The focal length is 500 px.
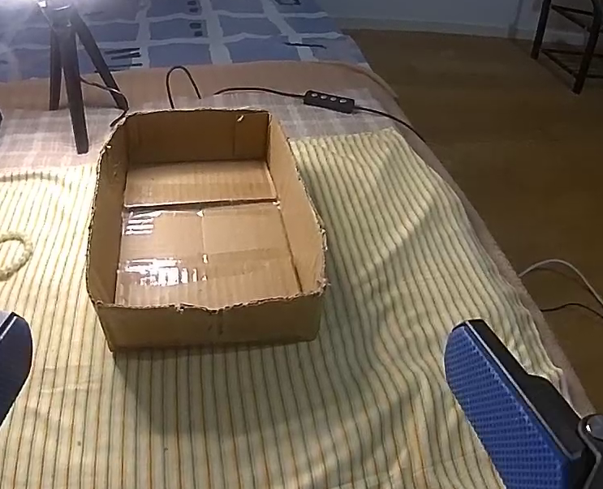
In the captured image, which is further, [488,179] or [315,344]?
[488,179]

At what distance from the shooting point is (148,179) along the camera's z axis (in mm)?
509

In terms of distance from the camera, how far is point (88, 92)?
663mm

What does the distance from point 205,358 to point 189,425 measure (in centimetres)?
5.9

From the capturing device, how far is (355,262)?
0.458 meters

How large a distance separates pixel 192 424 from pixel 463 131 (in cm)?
124.1

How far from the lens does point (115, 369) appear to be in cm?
35.2

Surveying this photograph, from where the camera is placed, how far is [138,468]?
299 mm

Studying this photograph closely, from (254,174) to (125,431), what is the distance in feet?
1.010

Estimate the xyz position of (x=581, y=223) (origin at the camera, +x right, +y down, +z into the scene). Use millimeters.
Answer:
(683, -27, 1080)

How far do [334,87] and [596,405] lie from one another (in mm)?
695

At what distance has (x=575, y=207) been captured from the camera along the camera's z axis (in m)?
1.123

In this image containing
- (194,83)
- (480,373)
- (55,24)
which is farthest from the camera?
(194,83)

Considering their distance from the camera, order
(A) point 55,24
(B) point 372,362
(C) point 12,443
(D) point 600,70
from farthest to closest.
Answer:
(D) point 600,70 → (A) point 55,24 → (B) point 372,362 → (C) point 12,443

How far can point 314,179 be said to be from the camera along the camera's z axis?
0.539 metres

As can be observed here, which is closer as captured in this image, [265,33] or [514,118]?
[265,33]

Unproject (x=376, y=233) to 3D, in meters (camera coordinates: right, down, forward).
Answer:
(0.074, -0.009, 0.485)

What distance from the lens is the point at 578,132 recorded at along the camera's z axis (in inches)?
55.96

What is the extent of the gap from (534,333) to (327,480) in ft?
0.755

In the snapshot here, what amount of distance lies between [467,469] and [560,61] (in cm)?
199.1

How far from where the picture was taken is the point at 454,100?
4.932ft

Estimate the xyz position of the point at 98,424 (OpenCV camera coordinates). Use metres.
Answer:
(-0.138, 0.133, 0.318)

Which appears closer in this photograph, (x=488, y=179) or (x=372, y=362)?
(x=372, y=362)
